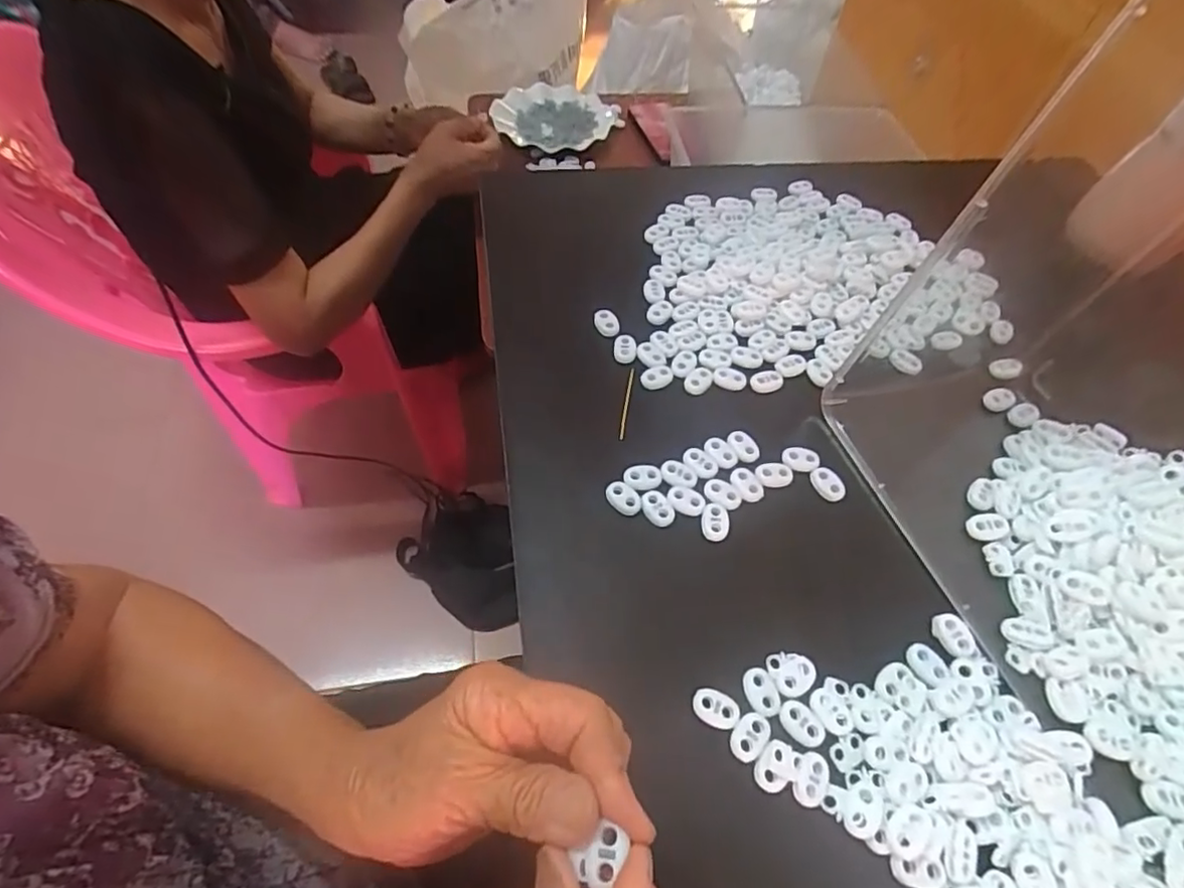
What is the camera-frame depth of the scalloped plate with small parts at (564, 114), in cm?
95.4
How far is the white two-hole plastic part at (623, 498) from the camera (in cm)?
34.4
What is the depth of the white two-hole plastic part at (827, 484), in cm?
35.9
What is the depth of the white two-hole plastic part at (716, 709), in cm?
28.4
